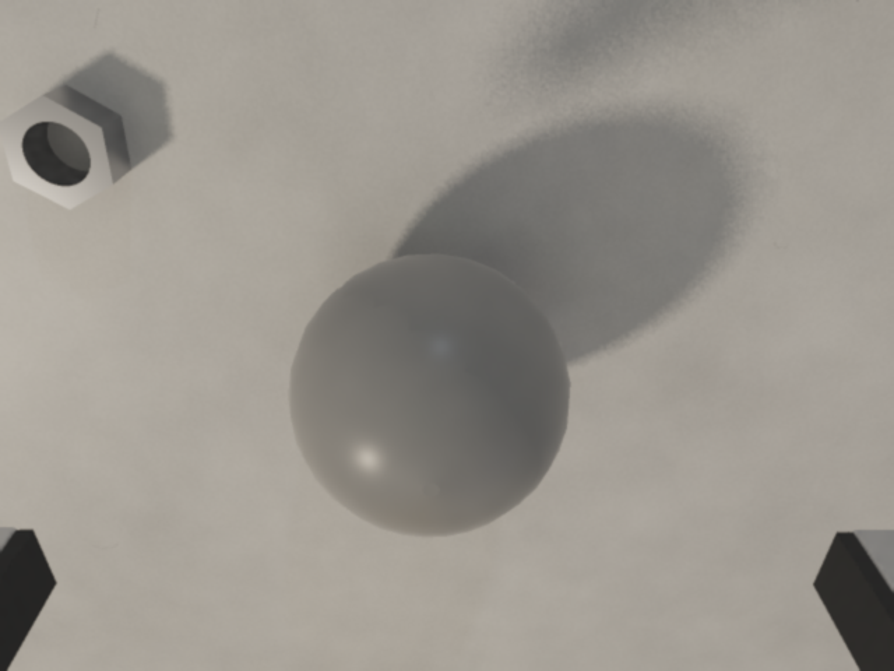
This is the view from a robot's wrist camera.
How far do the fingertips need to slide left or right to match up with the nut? Approximately 0.080 m to the left.
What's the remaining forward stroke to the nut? About 0.075 m along the axis.
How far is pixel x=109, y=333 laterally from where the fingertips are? 0.079 m to the left, approximately.
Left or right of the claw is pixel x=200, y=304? Pixel x=200, y=304? left.
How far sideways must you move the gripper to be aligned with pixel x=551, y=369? I'd say 0.020 m to the right.
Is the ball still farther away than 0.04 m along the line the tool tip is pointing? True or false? False.
